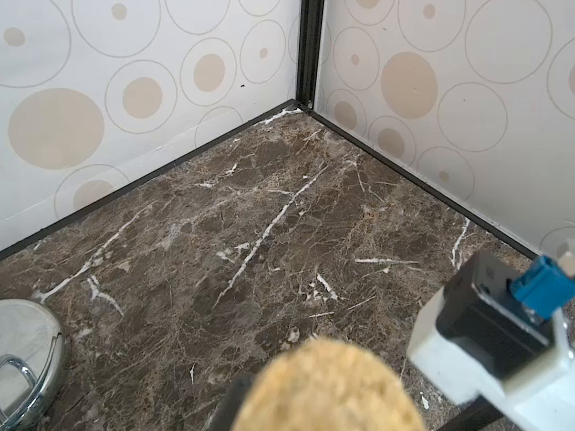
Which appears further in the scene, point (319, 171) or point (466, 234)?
point (319, 171)

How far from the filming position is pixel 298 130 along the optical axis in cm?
62.5

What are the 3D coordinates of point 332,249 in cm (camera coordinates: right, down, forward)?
(6.1, 4.1, 47.1)

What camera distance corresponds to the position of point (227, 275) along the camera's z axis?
0.444m

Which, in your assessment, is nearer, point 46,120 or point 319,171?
point 46,120

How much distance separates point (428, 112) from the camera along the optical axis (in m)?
0.555

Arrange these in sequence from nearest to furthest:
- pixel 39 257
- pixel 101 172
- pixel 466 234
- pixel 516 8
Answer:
pixel 516 8
pixel 39 257
pixel 466 234
pixel 101 172

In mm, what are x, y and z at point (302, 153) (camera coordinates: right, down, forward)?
(26, -100, 588)

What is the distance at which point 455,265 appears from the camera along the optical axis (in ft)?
1.507

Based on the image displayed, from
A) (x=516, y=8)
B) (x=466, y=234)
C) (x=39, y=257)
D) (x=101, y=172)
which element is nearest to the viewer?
(x=516, y=8)

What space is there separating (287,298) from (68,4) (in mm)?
392

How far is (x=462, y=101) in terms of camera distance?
0.507 metres

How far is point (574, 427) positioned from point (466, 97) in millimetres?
471

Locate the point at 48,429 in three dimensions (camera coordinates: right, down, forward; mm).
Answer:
(-215, 180, 344)

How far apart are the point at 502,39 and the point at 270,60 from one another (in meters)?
0.372

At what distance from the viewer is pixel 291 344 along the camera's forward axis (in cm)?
39.4

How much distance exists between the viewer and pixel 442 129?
553 mm

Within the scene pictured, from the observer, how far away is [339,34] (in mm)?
607

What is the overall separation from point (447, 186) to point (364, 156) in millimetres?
158

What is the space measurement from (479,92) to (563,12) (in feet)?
0.421

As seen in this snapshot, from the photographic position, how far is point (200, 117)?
1.948ft

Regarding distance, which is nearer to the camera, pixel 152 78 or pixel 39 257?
pixel 39 257

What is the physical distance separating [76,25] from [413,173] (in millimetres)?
545
